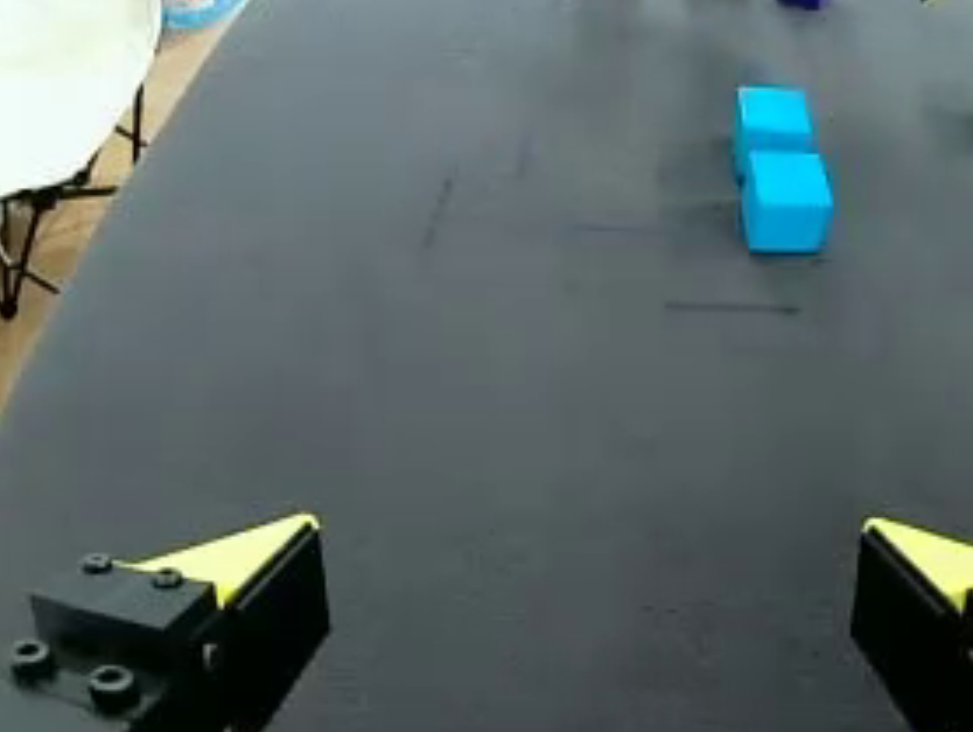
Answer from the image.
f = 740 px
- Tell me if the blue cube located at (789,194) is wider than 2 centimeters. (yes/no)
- Yes
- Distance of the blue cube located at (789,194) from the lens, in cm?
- 28.3 centimeters or so.
